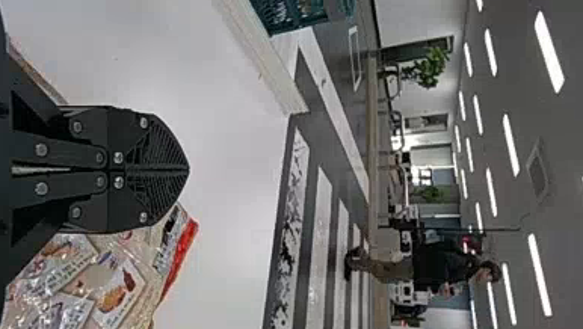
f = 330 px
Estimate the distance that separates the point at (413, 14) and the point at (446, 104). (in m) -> Around 2.76 meters
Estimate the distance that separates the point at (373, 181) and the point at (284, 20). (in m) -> Around 6.49 meters
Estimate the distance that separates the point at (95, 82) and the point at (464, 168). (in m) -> Around 11.32 meters
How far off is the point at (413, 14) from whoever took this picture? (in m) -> Around 9.16 meters
